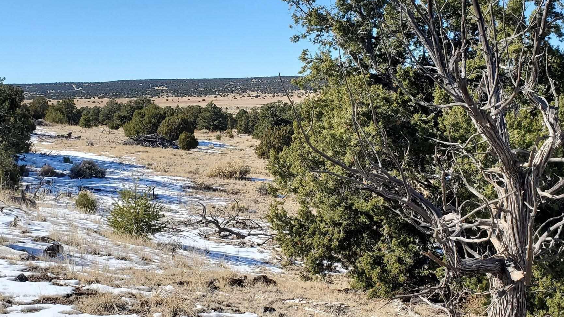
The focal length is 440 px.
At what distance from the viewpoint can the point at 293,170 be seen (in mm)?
8840

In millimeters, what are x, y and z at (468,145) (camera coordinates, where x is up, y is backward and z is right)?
(153, -5101, 2153)

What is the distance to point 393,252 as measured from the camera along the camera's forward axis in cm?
771

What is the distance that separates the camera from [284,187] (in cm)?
923

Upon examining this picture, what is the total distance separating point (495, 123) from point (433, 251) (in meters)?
4.68

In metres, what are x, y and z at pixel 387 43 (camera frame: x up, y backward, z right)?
(2.54, -9.74, 2.33)

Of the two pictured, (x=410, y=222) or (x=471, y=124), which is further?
(x=471, y=124)

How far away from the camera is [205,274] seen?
7692 mm

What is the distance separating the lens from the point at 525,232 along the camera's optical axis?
12.9 ft

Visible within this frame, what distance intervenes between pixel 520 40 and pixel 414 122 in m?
2.23

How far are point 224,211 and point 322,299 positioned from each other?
26.3ft

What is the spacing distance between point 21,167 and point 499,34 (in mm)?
16496

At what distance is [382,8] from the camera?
911 centimetres

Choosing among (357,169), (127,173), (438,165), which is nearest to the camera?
(357,169)

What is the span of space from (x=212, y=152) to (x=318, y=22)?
21665 millimetres

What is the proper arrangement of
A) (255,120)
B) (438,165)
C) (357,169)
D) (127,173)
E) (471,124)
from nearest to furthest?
(357,169) → (438,165) → (471,124) → (127,173) → (255,120)

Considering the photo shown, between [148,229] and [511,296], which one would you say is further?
[148,229]

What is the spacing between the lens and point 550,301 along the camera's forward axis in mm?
7323

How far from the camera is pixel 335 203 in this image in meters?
8.14

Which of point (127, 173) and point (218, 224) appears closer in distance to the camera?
point (218, 224)

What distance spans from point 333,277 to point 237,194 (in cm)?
933

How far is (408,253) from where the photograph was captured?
25.0 ft

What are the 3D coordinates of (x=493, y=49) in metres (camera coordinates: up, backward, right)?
(0.76, -3.05, 1.46)
